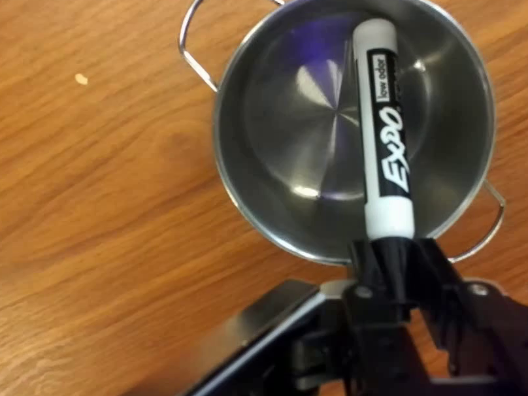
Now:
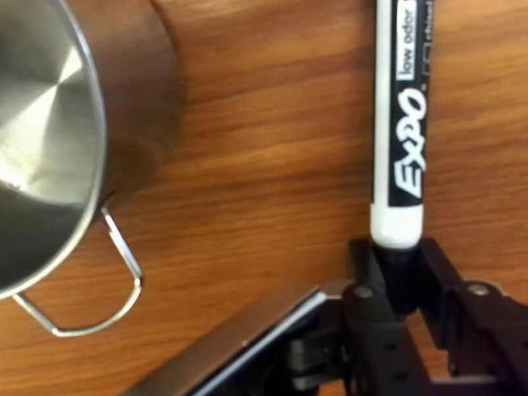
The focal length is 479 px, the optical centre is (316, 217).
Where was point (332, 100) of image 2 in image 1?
out of view
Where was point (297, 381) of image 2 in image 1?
on the gripper
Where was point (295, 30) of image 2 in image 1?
[500, 19]
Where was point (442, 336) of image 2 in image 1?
on the gripper
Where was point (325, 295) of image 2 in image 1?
on the gripper
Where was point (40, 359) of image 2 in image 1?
hidden
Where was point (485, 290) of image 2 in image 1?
on the gripper
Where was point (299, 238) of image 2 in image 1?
out of view
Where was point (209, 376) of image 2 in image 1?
on the gripper
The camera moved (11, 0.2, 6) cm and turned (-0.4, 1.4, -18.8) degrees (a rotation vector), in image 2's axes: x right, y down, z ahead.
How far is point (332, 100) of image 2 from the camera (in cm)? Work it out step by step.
In image 1: out of view, so can't triangulate
Depth ~ 16.8 cm
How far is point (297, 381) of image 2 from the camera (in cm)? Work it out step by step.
In image 1: it moves with the camera, so can't triangulate
Depth ~ 11.9 cm
